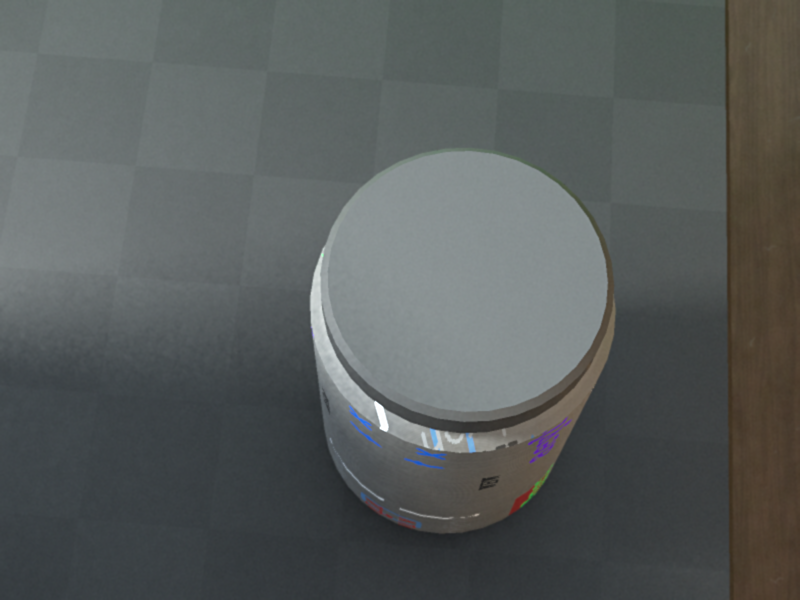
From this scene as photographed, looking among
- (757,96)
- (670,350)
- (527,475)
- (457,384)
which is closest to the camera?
(457,384)

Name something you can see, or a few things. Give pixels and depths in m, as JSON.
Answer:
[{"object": "jar", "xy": [458, 335], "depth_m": 0.344}]

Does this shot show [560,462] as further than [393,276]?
Yes

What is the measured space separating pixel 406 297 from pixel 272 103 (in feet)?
0.632

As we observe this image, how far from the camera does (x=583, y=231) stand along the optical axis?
13.99 inches

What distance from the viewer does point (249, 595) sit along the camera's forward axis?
453 millimetres

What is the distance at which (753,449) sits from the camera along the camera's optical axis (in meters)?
1.106

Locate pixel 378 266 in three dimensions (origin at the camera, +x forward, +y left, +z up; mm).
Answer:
(351, 6, 9)

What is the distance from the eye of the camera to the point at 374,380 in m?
0.341

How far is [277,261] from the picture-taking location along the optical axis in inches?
19.52

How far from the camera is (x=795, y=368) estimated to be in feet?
3.712

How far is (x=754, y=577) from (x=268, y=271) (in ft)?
2.295

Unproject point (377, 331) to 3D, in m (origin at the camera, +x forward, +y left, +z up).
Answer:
(0.344, 0.006, -0.008)

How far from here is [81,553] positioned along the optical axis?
0.457 meters

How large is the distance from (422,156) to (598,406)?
0.152m

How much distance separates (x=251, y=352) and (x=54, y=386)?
70mm

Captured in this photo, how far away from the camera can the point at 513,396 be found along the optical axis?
1.112ft

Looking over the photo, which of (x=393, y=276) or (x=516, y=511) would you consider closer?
(x=393, y=276)
